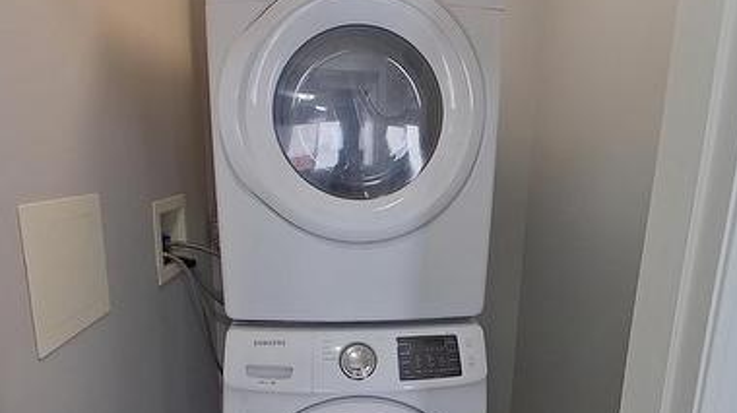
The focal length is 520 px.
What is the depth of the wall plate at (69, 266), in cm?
96.8
